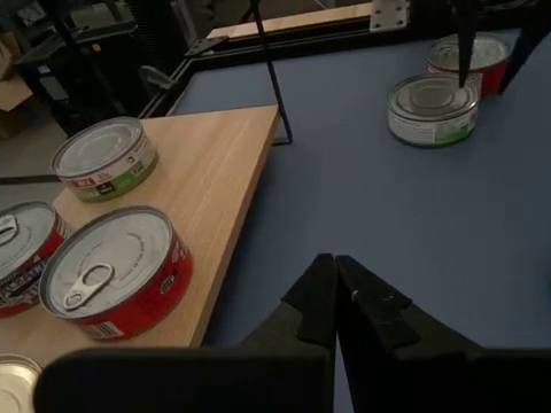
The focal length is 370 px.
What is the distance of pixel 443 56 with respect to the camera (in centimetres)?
39.4

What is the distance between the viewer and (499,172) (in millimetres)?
300

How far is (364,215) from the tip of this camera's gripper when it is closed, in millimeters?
208

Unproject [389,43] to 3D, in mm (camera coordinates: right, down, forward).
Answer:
(160, -229, 509)

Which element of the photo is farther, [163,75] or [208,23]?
[208,23]

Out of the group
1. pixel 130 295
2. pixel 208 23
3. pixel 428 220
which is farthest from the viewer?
pixel 208 23

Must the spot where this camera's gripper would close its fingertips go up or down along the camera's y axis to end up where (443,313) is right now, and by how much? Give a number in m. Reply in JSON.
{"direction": "down", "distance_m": 0.050}

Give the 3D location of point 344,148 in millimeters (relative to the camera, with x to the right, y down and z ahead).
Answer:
(71, -59, 375)

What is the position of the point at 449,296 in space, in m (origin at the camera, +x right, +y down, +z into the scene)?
(0.116, 0.060, 0.238)

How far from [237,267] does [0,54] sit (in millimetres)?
3319

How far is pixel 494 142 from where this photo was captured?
32.5cm

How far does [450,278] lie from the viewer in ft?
0.811

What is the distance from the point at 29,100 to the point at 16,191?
39.07 inches

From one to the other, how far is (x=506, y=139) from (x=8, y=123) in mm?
3380

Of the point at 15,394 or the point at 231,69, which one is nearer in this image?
the point at 15,394

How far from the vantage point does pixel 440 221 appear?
28.1 cm

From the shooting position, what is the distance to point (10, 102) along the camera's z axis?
265.9 centimetres

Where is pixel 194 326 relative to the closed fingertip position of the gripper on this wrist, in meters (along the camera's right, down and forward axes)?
(-0.067, 0.052, 0.119)

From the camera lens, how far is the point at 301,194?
0.346m

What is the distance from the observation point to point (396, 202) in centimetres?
30.8

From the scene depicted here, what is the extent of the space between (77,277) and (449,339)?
23.6 cm

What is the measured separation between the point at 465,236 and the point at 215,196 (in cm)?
19.6

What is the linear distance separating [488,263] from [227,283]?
19.3 centimetres

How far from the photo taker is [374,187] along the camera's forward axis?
32.6 cm

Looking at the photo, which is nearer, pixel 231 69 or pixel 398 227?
pixel 398 227

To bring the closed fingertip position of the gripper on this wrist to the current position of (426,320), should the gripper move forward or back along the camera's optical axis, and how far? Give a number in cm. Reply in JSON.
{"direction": "back", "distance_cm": 4.3}

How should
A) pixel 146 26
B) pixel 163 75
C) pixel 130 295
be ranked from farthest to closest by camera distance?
pixel 146 26 > pixel 163 75 > pixel 130 295
